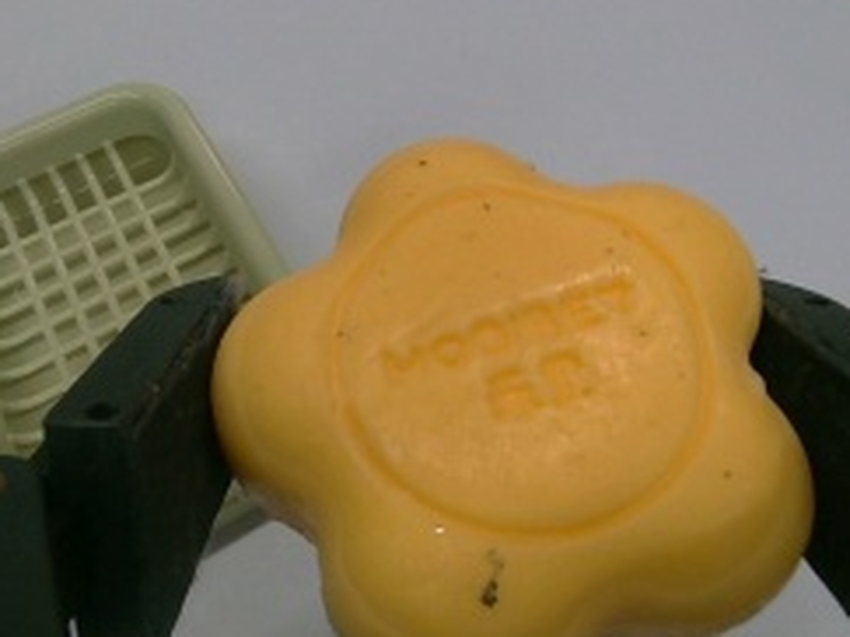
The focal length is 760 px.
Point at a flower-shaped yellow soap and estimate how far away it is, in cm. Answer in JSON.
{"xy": [501, 421], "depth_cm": 7.0}
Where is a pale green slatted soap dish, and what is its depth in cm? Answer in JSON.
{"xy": [85, 211], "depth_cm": 21.7}
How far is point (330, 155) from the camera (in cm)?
24.5
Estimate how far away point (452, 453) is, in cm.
6.9
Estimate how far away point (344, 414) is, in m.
0.072
